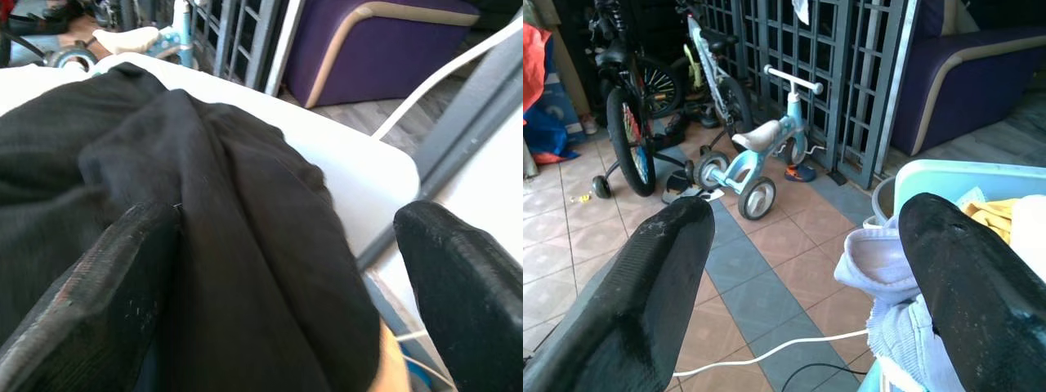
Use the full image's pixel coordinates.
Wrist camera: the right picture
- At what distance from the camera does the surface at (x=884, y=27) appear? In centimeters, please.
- 118.4 centimeters.
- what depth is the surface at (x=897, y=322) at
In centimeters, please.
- 27.6 centimeters.
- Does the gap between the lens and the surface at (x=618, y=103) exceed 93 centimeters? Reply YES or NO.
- YES.
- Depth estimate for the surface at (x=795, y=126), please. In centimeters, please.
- 143.8 centimeters.
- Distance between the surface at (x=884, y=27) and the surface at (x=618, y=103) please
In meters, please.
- 0.999 meters.
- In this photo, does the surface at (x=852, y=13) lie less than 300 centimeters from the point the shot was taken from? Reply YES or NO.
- YES.
